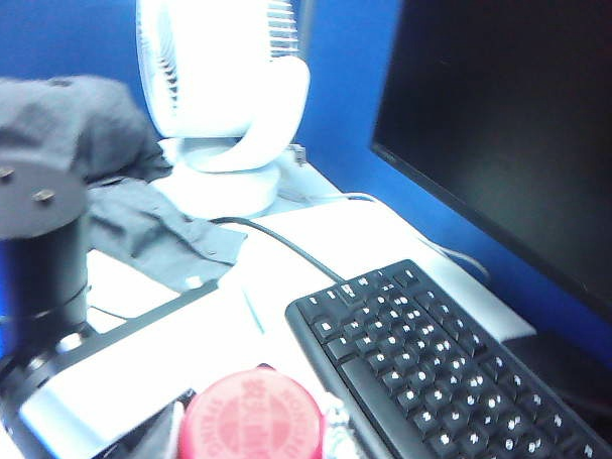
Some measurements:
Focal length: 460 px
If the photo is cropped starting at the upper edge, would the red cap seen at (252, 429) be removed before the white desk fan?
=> no
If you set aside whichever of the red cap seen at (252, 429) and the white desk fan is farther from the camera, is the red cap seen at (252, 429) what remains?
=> yes
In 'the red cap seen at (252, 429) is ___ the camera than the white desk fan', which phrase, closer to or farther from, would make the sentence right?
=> closer to
